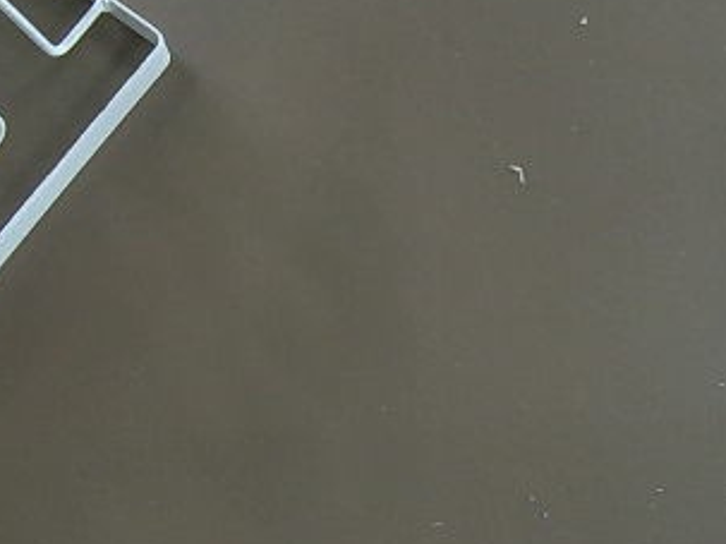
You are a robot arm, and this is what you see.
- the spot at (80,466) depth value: 14 inches
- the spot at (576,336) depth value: 15 inches
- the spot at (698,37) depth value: 16 inches
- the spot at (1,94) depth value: 15 inches
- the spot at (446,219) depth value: 15 inches
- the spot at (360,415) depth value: 15 inches
